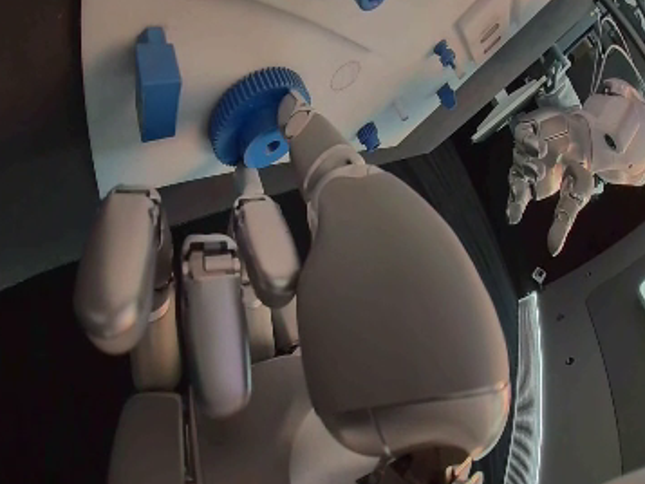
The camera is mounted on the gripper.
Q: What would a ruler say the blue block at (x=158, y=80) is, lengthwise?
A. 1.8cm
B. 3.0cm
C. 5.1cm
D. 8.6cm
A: B
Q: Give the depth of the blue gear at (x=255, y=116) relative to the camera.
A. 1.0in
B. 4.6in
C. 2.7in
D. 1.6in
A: B
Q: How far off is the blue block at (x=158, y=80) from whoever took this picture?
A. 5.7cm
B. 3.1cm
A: A
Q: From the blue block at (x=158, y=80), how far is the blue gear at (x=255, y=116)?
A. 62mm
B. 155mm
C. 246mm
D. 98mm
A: A
